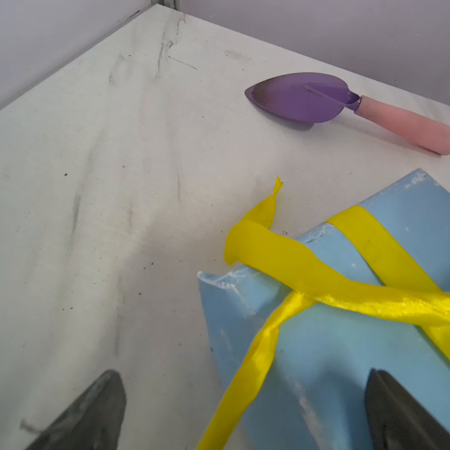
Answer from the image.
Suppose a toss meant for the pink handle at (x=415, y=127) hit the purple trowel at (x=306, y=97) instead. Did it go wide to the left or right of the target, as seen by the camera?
Left.
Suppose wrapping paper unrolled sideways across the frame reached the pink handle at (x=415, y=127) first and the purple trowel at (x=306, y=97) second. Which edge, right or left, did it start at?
Right.
